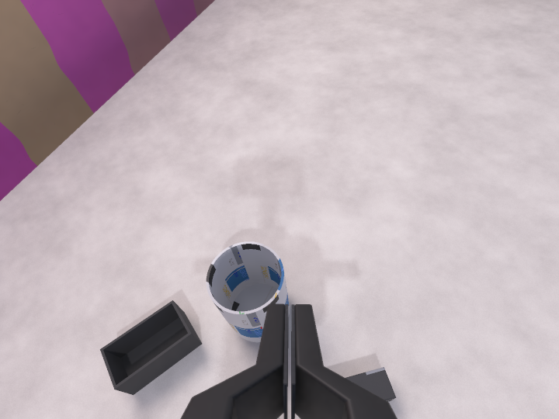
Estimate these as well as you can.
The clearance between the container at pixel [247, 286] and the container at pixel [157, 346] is 3.0 cm.
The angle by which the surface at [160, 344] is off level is 0 deg.
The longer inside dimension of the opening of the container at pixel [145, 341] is 6.3 cm.
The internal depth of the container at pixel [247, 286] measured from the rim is 7.6 cm.
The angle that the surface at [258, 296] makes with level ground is 0 deg.
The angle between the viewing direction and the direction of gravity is 37 deg.
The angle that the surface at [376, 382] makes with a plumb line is 90 deg.
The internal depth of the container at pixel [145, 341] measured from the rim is 3.0 cm.
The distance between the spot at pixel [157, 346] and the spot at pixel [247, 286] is 9.7 cm.
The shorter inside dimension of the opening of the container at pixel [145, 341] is 3.3 cm.
